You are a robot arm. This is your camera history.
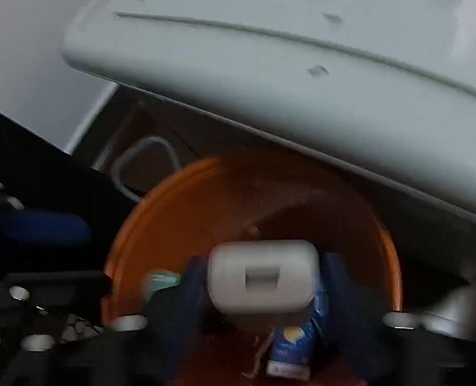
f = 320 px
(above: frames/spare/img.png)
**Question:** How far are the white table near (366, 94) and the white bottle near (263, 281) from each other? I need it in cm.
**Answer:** 11.9 centimetres

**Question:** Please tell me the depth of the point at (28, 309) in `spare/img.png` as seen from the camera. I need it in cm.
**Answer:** 9.5 centimetres

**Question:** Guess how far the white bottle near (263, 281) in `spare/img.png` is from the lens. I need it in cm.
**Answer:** 11.1 centimetres

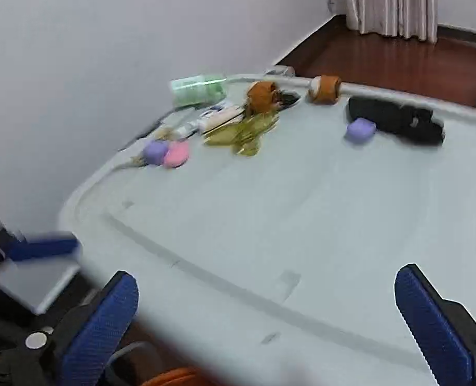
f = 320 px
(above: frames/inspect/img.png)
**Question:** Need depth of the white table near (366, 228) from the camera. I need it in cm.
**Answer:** 28.7 centimetres

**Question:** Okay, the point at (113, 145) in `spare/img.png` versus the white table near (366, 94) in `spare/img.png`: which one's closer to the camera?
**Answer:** The white table near (366, 94) in `spare/img.png`

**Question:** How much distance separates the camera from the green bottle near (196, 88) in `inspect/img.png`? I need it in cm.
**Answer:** 50.1 centimetres

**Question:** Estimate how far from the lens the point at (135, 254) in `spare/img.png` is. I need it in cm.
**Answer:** 26.9 centimetres

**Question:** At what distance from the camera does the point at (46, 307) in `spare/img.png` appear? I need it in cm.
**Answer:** 10.3 centimetres

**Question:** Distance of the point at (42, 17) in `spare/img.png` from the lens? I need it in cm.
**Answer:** 45.6 centimetres

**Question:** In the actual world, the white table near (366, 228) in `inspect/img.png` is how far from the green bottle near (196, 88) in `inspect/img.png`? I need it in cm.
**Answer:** 35.3 centimetres

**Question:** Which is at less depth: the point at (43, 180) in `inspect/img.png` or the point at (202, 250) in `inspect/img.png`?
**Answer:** The point at (202, 250) in `inspect/img.png`

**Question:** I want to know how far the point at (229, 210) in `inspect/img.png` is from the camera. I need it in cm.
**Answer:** 34.2 centimetres

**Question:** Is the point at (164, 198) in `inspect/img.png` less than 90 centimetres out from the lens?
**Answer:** Yes

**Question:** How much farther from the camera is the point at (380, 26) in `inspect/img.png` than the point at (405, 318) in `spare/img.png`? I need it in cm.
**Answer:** 156.5 centimetres

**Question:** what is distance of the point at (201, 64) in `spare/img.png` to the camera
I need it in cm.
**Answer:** 20.9 centimetres

